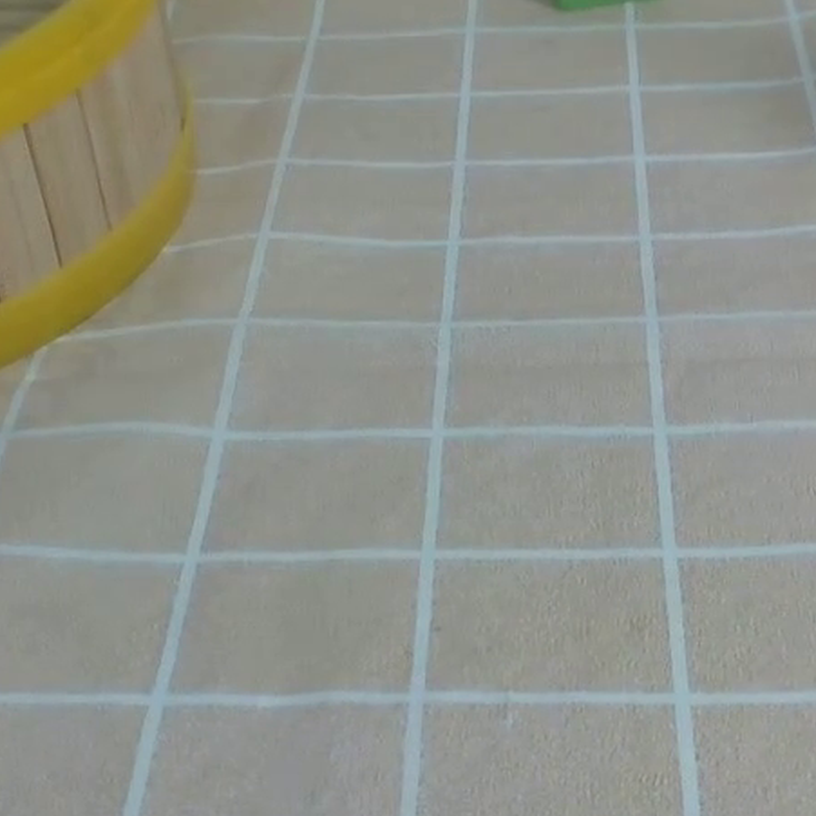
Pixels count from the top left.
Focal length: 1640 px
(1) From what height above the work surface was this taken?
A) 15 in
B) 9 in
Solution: B) 9 in
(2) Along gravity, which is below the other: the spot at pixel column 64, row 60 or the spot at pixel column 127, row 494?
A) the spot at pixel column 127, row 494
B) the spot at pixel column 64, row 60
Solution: A) the spot at pixel column 127, row 494
